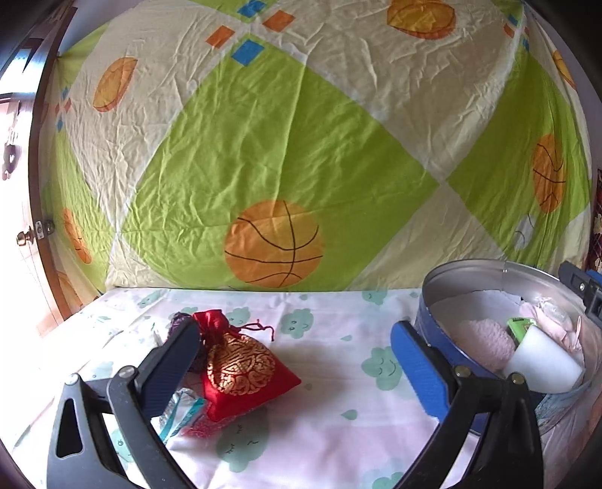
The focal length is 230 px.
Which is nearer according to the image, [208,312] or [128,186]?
[208,312]

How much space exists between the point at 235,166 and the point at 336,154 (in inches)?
5.26

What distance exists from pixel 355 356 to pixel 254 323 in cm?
14.7

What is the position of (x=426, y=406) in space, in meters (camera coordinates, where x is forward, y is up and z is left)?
(0.063, -0.057, -0.050)

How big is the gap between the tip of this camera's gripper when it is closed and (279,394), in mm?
93

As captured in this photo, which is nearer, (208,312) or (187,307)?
(208,312)

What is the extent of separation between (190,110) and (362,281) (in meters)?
0.377

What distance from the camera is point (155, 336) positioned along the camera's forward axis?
0.196 m

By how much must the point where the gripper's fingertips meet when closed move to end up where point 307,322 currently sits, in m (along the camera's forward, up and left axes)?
(0.174, -0.054, -0.018)

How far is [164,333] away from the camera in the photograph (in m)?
0.289

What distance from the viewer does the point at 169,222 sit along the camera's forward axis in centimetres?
33.2

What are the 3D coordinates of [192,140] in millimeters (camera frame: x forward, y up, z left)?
(277, 168, 147)

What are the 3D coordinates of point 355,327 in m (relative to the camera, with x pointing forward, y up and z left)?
(0.278, -0.091, -0.079)

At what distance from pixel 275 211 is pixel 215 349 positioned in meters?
0.191

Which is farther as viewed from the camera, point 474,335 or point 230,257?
point 230,257

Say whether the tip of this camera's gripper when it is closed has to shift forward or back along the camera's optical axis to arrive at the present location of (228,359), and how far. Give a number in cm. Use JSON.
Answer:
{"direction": "forward", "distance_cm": 4.9}

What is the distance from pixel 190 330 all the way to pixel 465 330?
0.808ft

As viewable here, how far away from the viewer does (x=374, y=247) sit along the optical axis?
328mm

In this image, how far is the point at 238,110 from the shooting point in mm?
256

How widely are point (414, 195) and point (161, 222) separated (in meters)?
0.391

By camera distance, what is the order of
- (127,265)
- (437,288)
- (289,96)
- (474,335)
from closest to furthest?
(474,335), (289,96), (437,288), (127,265)

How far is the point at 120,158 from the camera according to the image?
29.9 centimetres

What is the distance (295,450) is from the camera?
0.430 feet

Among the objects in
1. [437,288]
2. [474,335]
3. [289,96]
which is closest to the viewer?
[474,335]

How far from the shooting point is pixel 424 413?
0.463ft

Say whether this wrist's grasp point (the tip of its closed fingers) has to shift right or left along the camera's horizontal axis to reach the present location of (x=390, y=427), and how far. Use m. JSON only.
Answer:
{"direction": "right", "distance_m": 0.079}

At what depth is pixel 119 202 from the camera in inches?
13.13
